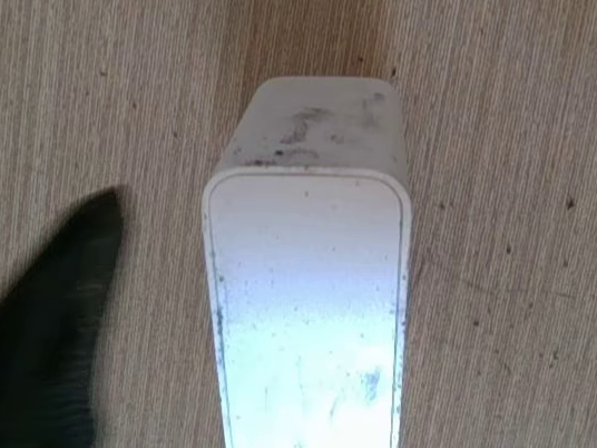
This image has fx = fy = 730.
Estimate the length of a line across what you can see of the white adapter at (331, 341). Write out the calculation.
Actual size ~ 3.1 cm
Opposite edges: (215, 352), (404, 335)
Size in pixels = sqrt((404 - 215)**2 + (352 - 335)**2) = 190 px
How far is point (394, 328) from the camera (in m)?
0.11
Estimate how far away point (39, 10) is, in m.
0.17
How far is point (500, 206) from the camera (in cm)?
16.7
